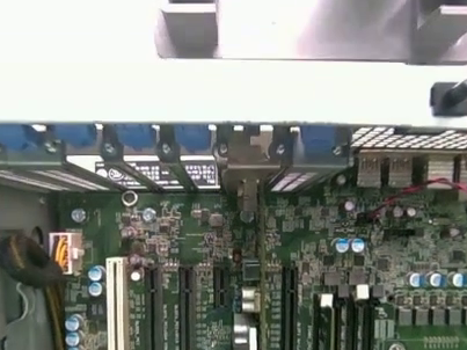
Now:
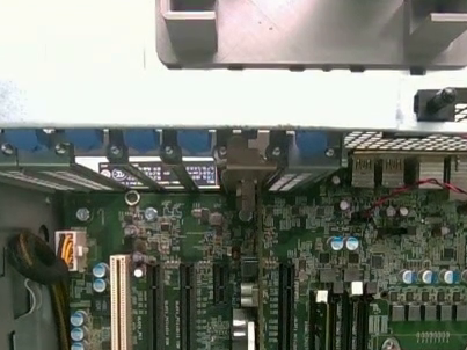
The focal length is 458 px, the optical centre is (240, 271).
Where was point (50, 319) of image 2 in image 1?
[44, 324]
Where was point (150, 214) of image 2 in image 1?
[148, 215]
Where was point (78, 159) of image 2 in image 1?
[71, 158]
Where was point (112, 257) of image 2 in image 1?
[109, 260]
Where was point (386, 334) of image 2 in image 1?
[392, 339]
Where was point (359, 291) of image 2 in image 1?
[365, 295]
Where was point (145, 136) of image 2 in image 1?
[140, 133]
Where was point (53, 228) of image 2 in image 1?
[48, 230]
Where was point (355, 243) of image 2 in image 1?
[360, 245]
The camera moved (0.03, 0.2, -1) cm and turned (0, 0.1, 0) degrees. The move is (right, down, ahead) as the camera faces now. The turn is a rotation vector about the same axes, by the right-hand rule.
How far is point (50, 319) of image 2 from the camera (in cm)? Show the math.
Match in image 1: (44, 324)
Lens distortion: small
Corrected for the turn = (44, 324) rotated by (0, -0.1, 0) degrees = (43, 324)
Shift in x = 43 − 50 = -7 px, too small to triangulate
Depth ≈ 27.5 cm
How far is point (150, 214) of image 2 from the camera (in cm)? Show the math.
Match in image 1: (148, 215)
Lens distortion: small
Corrected for the turn = (148, 215) rotated by (0, -0.1, 0) degrees = (147, 215)
Shift in x = 147 − 150 = -3 px, too small to triangulate
Depth ≈ 28.1 cm
